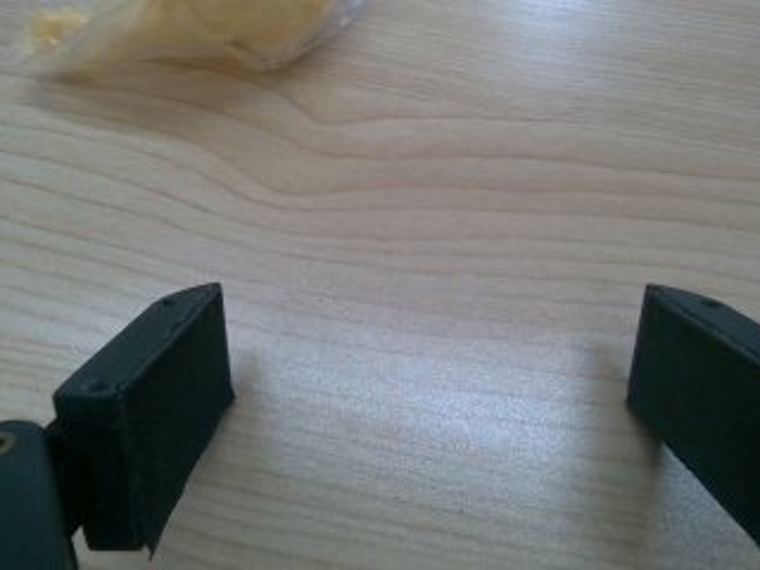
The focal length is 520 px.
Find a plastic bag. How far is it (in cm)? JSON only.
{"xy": [260, 32], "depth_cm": 13.8}
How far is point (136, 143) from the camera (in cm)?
13.5
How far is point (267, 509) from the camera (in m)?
0.094
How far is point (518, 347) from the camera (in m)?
0.109
